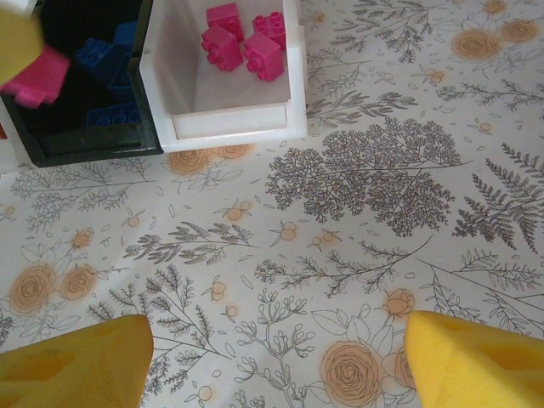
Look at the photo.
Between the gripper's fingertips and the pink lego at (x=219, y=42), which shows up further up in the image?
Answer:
the pink lego at (x=219, y=42)
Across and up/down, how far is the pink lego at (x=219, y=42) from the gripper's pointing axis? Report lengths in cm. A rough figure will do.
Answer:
left 5 centimeters, then up 8 centimeters
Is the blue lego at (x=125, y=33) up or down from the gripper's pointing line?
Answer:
up
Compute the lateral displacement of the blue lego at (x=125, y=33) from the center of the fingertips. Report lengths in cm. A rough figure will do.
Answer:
left 15 centimeters
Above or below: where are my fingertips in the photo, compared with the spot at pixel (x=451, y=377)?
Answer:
above
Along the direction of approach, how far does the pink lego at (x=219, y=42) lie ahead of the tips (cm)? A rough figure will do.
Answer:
28 centimeters
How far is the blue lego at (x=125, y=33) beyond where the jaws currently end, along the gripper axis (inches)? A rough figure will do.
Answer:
12 inches
